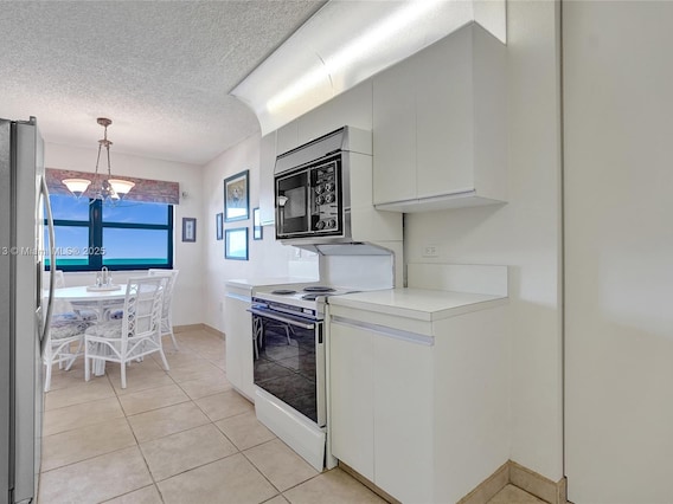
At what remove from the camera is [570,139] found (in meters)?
1.76

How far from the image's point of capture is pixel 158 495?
5.93 feet

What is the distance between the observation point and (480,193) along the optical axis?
1724 mm

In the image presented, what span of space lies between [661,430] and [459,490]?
2.84 feet

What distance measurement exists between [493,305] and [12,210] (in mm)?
2167

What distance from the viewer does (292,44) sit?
2.52 metres

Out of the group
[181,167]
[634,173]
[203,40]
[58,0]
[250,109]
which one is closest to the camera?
[634,173]

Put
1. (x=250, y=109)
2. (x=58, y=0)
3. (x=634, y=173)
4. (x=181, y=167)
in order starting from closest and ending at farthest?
(x=634, y=173) < (x=58, y=0) < (x=250, y=109) < (x=181, y=167)

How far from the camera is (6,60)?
102 inches

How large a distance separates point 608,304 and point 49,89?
164 inches

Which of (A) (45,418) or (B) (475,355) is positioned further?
(A) (45,418)

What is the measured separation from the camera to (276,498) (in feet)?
5.84

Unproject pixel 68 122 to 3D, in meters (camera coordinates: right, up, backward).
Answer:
(-2.76, 1.33, -3.76)

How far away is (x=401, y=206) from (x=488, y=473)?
1.41 metres

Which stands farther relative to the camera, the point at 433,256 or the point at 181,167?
the point at 181,167

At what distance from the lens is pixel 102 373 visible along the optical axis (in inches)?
141

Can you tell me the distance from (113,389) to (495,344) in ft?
10.3

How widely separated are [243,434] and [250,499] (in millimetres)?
647

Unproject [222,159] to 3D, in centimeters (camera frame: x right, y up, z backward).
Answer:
(-157, 128, -504)

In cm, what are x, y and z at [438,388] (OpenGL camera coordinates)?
(42, -56, -152)

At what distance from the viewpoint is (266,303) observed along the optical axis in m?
2.47

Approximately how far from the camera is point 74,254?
4.71m

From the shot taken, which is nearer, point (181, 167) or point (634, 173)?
point (634, 173)
